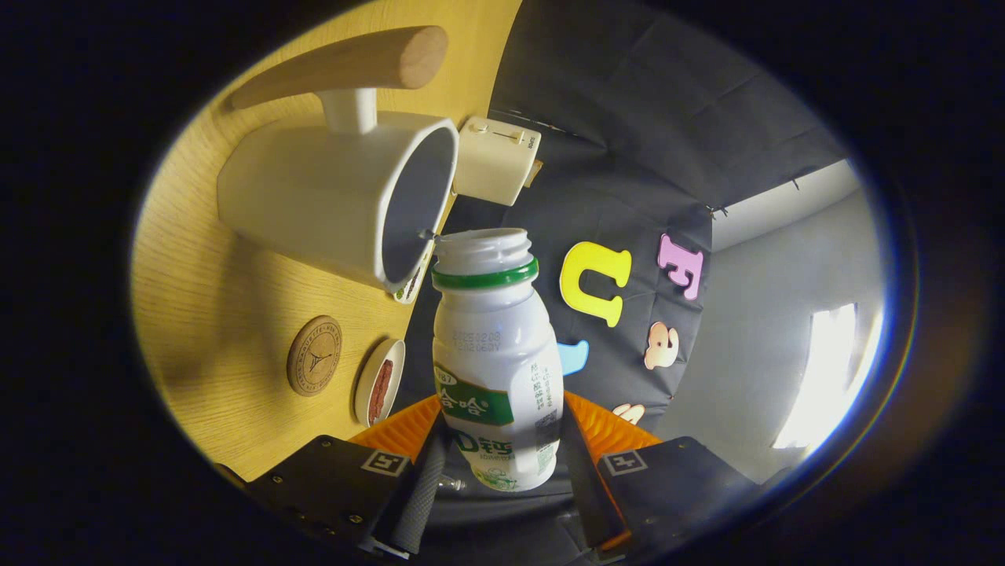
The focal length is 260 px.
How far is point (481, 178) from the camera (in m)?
0.585
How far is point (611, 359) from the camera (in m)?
1.006
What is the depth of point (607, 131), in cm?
97.8
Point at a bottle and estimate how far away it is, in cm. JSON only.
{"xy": [497, 364], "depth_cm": 8.6}
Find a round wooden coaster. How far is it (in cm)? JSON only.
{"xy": [316, 348], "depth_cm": 21.0}
